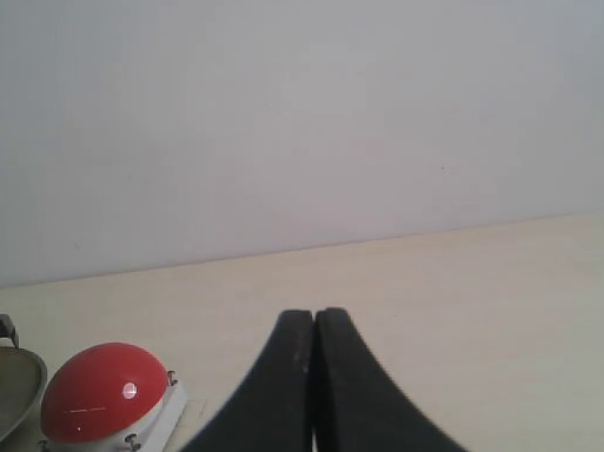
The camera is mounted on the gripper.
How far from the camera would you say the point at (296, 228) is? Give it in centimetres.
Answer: Roughly 69.0 centimetres
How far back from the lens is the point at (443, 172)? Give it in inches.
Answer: Roughly 25.3 inches
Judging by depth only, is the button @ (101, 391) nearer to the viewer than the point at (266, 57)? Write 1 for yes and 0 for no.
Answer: 1
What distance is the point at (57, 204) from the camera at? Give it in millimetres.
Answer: Roughly 685 millimetres
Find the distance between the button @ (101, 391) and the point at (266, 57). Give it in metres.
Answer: Roughly 0.349 metres
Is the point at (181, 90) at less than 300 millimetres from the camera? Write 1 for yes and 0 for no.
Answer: 0
